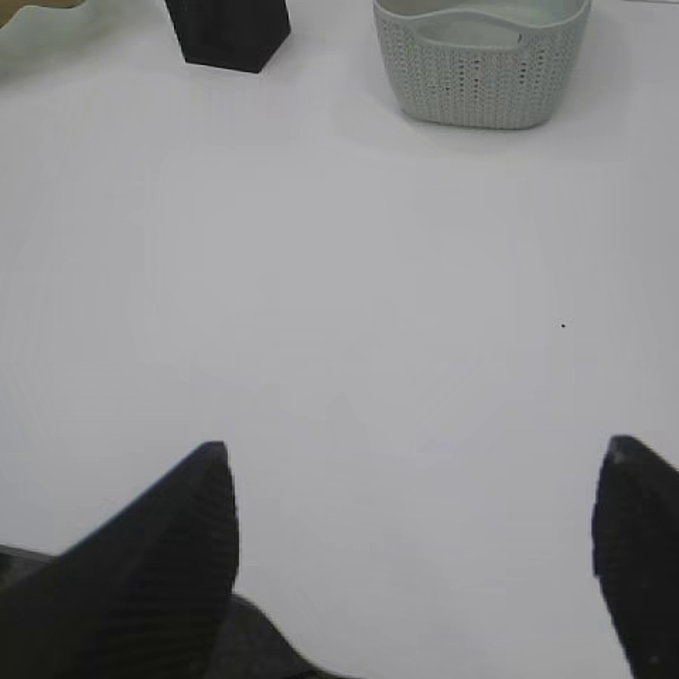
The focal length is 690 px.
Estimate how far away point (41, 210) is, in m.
0.484
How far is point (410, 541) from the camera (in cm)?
32.8
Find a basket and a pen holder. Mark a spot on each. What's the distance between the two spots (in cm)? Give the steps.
Basket: pixel (481, 57), depth ≈ 46.8 cm
Pen holder: pixel (228, 27), depth ≈ 56.5 cm
Offset across the image ≈ 20.5 cm
Depth offset = 56.5 − 46.8 = 9.7 cm
Distance = √(offset across the image² + depth offset²) = √(20.5² + 9.7²) = 22.7 cm
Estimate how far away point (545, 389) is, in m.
0.378
